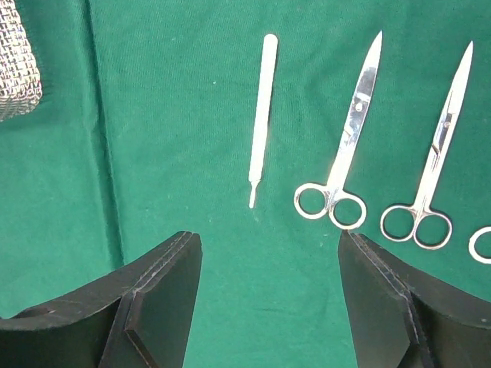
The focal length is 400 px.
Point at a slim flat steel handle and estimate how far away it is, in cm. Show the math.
Position in the image: (265, 107)
Edge pixels: (252, 207), (271, 34)
Apparent size = √((271 - 252)² + (207 - 34)²) = 174 px
Physical size ≈ 12.4 cm
Distance from the camera = focal length × physical size / apparent size = 400 × 12.4 / 174 = 28.5 cm
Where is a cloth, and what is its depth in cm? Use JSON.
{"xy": [183, 67], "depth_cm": 27.4}
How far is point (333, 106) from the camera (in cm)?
25.7
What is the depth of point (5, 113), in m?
0.273
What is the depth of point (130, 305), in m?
0.079
